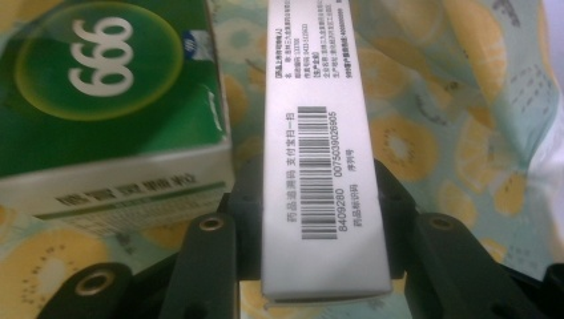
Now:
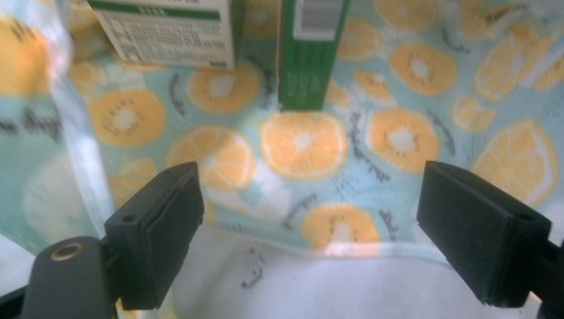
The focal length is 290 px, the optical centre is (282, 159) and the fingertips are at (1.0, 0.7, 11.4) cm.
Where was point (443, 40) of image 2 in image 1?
[418, 109]
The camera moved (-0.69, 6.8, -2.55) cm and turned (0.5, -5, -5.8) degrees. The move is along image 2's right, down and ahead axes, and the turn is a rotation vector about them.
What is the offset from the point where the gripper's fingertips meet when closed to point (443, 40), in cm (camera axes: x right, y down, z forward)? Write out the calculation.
Same point in image 1: (418, 109)
Lens distortion: small
Without the rotation = (418, 109) rotated by (-0.5, 5, 5.8) degrees = (455, 125)
Parallax in y = 125 - 40 = 85 px
Pixels from centre = 125 - 159 = -34 px
Depth = (focal length · move down - pixels from centre · move ahead) / parallax = (290 · 6.8 - (-34) · (-2.55)) / 85 = (1972 - 86.7) / 85 = 1885.3 / 85 = 22.2 cm
Right of the camera ≈ 12.5 cm
Down from the camera ≈ -9.2 cm
From the fingertips = (right, down, depth) - fingertips = (12.5, -9.2, 22.2) - (1.0, 0.7, 11.4) = (11.5, -9.9, 10.8) cm
Is that point where the fingertips would close? no
